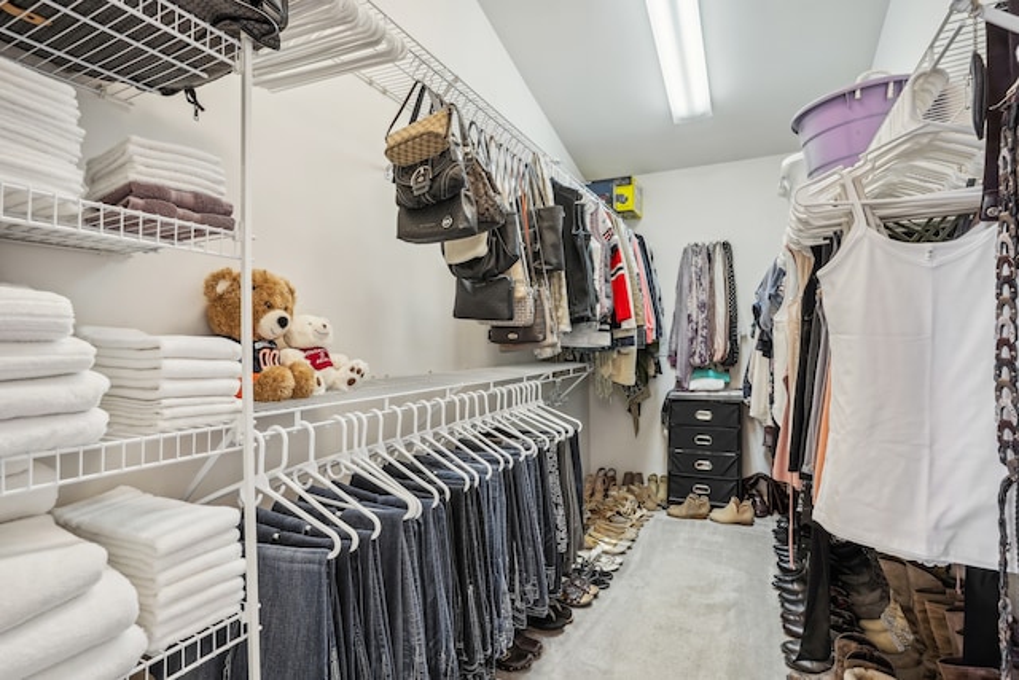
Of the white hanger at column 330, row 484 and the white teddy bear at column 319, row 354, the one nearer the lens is the white hanger.
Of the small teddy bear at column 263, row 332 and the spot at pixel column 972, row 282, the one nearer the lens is the spot at pixel column 972, row 282.
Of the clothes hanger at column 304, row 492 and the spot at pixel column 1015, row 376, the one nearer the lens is the spot at pixel column 1015, row 376.
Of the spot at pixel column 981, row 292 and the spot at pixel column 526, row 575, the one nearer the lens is the spot at pixel column 981, row 292.
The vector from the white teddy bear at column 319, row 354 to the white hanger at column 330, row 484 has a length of 1.2 feet.
